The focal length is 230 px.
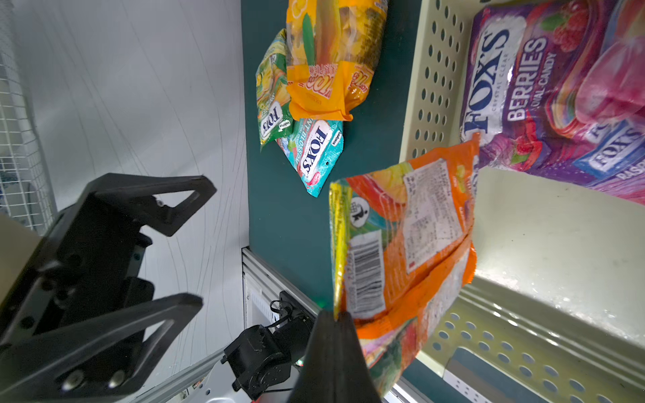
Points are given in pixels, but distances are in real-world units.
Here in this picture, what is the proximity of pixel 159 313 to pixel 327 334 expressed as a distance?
0.330ft

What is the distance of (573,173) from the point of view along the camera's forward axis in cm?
15.4

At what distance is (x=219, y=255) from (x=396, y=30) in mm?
613

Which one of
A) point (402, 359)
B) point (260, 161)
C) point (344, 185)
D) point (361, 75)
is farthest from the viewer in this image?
point (260, 161)

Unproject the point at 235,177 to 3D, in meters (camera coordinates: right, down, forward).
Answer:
(-0.249, -0.047, 0.597)

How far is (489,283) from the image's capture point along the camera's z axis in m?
0.222

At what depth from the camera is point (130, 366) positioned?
0.430 ft

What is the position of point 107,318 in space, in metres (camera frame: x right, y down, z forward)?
(-0.112, 0.057, 0.114)

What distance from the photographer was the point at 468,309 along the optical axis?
225 millimetres

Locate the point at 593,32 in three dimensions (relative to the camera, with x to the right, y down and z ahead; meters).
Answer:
(0.166, -0.097, 0.141)

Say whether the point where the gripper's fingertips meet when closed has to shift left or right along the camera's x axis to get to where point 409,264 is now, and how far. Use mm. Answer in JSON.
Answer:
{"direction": "right", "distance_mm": 38}

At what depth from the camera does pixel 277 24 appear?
17.00 inches

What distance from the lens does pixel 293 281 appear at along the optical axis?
1.570ft

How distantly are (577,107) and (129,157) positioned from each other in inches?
25.12

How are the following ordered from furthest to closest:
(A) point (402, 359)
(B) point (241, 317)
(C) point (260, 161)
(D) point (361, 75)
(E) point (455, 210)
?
1. (B) point (241, 317)
2. (C) point (260, 161)
3. (D) point (361, 75)
4. (E) point (455, 210)
5. (A) point (402, 359)

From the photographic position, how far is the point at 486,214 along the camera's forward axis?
0.725ft

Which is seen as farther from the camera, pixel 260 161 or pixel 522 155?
pixel 260 161

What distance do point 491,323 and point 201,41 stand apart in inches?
25.82

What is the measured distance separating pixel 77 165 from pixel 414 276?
0.581 meters

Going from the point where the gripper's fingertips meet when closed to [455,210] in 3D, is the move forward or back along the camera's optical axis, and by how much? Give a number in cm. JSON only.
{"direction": "forward", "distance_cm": 4.2}

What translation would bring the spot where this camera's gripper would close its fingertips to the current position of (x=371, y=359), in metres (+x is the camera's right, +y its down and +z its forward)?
(0.017, 0.016, 0.003)

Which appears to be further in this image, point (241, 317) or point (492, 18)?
point (241, 317)

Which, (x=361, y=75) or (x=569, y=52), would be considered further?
(x=361, y=75)

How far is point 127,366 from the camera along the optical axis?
13.1 cm

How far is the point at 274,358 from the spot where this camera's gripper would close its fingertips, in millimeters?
333

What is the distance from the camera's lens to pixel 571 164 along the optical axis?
154 mm

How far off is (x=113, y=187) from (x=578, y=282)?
359 mm
